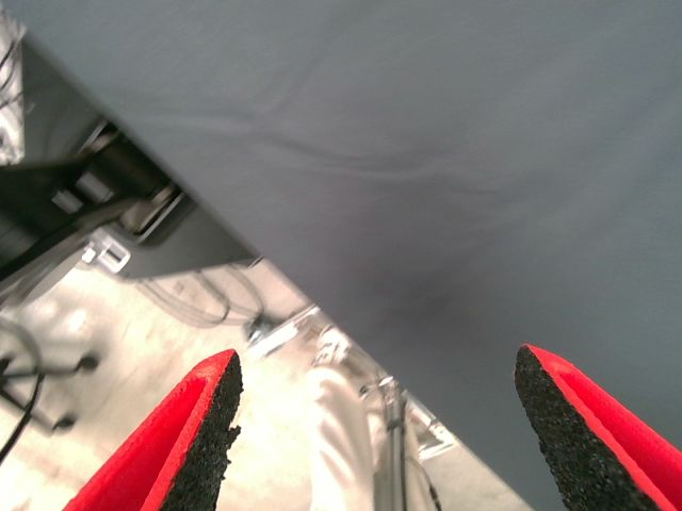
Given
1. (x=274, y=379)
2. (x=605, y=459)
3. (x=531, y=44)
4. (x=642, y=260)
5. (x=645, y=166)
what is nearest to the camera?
(x=605, y=459)

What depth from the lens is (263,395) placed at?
1589mm

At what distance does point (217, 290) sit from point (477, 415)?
1.200 metres

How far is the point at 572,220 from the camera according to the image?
0.784 ft

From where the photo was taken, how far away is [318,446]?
1.110 m

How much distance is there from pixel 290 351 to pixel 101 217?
0.966 metres

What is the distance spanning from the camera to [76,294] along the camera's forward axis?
1459 millimetres

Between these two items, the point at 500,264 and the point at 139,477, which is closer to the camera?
the point at 139,477

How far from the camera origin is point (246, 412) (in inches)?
64.66

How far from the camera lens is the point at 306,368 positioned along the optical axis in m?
1.504

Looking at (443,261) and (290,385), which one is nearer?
(443,261)

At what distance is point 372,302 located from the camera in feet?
0.905

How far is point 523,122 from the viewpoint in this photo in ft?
0.712

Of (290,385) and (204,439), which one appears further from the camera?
(290,385)

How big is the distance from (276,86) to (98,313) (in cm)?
155.6

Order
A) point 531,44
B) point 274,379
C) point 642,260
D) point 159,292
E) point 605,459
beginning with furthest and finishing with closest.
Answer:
point 274,379
point 159,292
point 642,260
point 531,44
point 605,459

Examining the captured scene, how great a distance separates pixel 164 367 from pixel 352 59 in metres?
1.614

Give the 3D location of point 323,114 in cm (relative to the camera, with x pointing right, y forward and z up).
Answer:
(-1.1, 22.4, 8.1)

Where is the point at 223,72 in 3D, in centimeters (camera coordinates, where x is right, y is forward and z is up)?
(-6.4, 21.9, 10.2)

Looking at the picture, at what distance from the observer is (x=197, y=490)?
69 millimetres

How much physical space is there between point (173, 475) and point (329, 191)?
0.198 m

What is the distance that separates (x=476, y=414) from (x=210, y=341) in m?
1.328

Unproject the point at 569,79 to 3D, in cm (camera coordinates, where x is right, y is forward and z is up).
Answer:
(11.5, 20.6, 9.3)
